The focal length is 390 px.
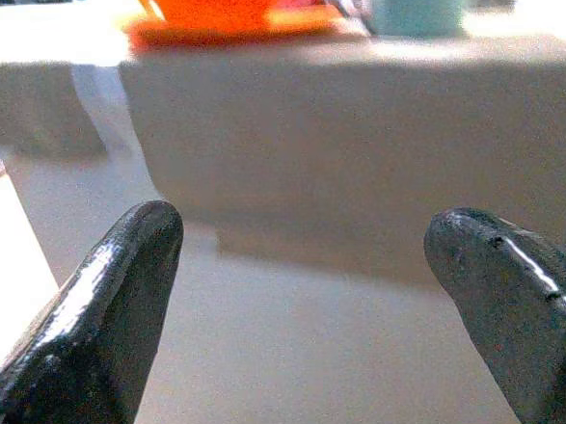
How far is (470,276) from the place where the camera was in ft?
0.29

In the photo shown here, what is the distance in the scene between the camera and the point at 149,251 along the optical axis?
0.08 metres

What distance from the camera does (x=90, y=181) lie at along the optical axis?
0.41 metres

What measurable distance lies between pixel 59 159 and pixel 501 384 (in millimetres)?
425

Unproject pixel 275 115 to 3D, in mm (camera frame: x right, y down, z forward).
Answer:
(-6, -75, 297)

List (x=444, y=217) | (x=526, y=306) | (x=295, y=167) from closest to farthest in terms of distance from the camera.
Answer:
1. (x=526, y=306)
2. (x=444, y=217)
3. (x=295, y=167)

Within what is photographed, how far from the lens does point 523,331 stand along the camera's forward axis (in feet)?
0.23

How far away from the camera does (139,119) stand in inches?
13.26

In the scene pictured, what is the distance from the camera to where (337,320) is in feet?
1.33

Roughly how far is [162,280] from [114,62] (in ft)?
0.96

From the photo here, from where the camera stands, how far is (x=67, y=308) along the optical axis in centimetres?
6.0

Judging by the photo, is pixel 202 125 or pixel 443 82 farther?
pixel 202 125

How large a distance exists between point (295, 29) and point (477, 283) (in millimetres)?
283

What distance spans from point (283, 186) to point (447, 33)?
177 mm

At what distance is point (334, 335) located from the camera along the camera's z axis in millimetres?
421

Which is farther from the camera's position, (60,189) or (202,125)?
(60,189)

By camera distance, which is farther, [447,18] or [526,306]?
[447,18]

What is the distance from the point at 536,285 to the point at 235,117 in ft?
0.88

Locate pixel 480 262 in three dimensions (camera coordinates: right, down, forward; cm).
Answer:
(4.2, 1.1, 8.3)

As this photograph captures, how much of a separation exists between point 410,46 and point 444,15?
60 mm

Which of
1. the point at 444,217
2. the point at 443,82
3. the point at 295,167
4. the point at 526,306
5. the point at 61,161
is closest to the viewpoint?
the point at 526,306

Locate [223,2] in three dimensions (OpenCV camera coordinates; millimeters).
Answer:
(-47, -164, 297)

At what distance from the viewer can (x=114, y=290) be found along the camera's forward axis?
0.06 metres
